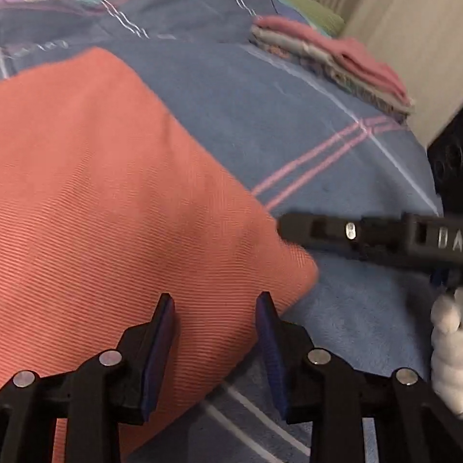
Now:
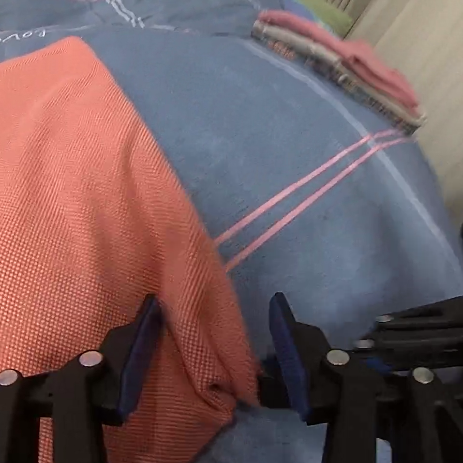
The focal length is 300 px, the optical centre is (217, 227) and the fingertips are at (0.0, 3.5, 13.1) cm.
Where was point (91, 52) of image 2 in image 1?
[117, 59]
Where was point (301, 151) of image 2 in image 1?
[302, 135]
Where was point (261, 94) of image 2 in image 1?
[264, 90]
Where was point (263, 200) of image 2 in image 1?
[269, 173]
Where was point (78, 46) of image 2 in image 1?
[105, 54]
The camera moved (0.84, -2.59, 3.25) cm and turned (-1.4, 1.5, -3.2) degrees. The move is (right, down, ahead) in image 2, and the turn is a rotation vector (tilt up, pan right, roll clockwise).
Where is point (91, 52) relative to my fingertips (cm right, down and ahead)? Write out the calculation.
Same point in image 1: (117, 59)
Lens distortion: too large to triangulate
Depth ≈ 17.8 cm
Right of the camera ≈ -9.3 cm
Down from the camera ≈ -12.9 cm
From the fingertips = (right, down, depth) - fingertips = (-9.3, -12.9, 17.8) - (0.0, 3.5, 13.1) = (-9.3, -16.4, 4.7) cm
Is that point where the fingertips would close? no
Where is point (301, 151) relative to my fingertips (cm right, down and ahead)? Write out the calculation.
Same point in image 1: (302, 135)
Lens distortion: too large to triangulate
Depth ≈ 22.3 cm
Right of the camera ≈ 6.5 cm
Down from the camera ≈ -6.0 cm
From the fingertips = (right, down, depth) - fingertips = (6.5, -6.0, 22.3) - (0.0, 3.5, 13.1) = (6.5, -9.5, 9.2) cm
Is that point where the fingertips would close? no
